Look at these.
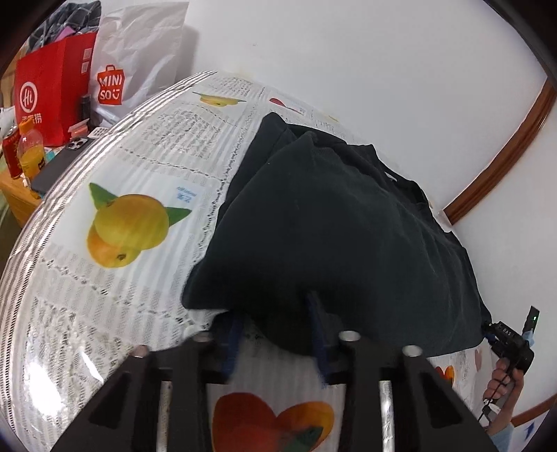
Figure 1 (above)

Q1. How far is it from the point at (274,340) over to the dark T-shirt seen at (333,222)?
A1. about 90 millimetres

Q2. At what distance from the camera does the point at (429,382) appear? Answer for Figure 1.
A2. about 47 millimetres

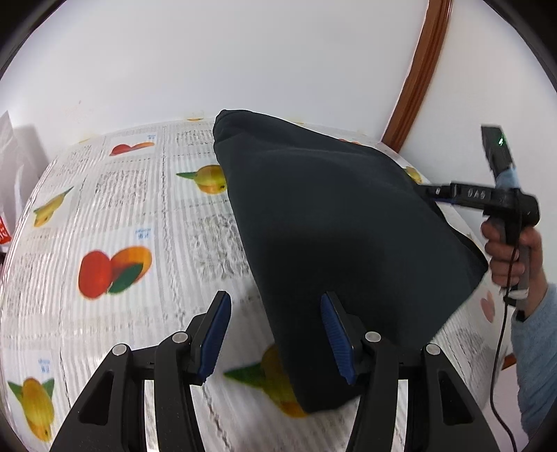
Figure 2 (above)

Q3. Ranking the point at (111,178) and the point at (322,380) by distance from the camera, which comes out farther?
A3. the point at (111,178)

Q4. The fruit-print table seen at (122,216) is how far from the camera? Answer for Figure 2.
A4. about 190 millimetres

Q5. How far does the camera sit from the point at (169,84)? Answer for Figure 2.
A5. about 299 millimetres

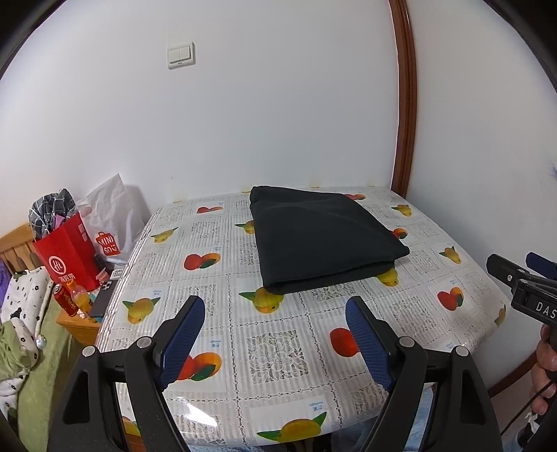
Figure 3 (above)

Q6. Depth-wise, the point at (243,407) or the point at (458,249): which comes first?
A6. the point at (243,407)

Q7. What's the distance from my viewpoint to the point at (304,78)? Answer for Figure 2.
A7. about 395 millimetres

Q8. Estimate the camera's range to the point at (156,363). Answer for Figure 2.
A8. about 57 millimetres

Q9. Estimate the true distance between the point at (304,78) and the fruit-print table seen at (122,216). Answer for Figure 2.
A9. about 471 millimetres

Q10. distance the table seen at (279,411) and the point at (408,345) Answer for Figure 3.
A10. about 212 millimetres

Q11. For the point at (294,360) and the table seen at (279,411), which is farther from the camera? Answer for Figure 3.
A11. the point at (294,360)

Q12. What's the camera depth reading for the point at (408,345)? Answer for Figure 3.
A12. about 67 millimetres

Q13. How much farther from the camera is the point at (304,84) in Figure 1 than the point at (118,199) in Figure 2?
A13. 207 millimetres

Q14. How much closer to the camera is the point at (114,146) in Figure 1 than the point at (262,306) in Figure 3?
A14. 201 millimetres

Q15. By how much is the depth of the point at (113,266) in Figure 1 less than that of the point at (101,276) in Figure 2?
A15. 44 millimetres

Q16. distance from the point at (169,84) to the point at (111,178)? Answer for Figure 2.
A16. about 231 millimetres

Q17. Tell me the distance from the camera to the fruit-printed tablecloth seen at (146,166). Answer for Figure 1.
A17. about 147 millimetres

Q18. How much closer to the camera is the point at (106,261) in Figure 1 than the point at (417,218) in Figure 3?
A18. 469 millimetres

